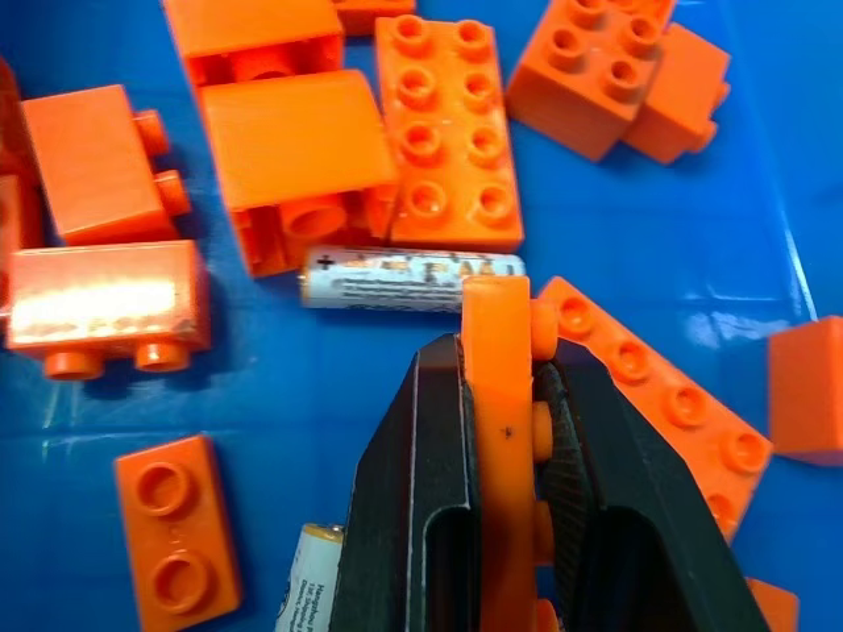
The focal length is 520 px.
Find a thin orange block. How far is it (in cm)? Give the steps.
Pixel: (92, 303)
Endpoints: (103, 246), (109, 358)
Size in pixels = sqrt((109 - 103)^2 + (358 - 246)^2) = 112 px
Real size: about 2.2 cm
Depth = focal length * real size / size in pixels = 520 * 2.2 / 112 = 10.2 cm
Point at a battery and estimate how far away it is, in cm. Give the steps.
Pixel: (340, 277)
Endpoints: (411, 310), (413, 251)
Size in pixels = sqrt((413 - 411)^2 + (310 - 251)^2) = 59 px
Real size: about 1.3 cm
Depth = focal length * real size / size in pixels = 520 * 1.3 / 59 = 11.5 cm
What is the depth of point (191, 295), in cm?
9.9
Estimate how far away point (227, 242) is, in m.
0.12
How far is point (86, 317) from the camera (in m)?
0.09
